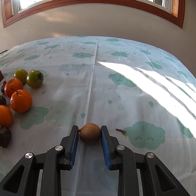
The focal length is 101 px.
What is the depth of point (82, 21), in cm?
51.3
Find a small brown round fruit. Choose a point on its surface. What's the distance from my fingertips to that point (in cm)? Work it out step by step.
Where the fingertips would meet: at (89, 131), depth: about 12.9 cm
Small brown round fruit: at (90, 135), depth: about 10.3 cm
Ahead = object depth - fingertip depth = 10.3 - 12.9 = -2.6 cm
Right of the fingertips: about 0.0 cm
Down from the fingertips: about -0.3 cm
Straight-line distance = sqrt(ahead^2 + right^2 + down^2) = sqrt((-2.6)^2 + 0.0^2 + (-0.3)^2) = 2.6 cm
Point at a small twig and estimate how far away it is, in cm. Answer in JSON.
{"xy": [121, 130], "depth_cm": 12.8}
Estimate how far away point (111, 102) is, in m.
0.160
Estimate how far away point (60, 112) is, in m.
0.148
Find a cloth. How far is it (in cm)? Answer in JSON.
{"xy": [154, 83], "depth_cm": 19.2}
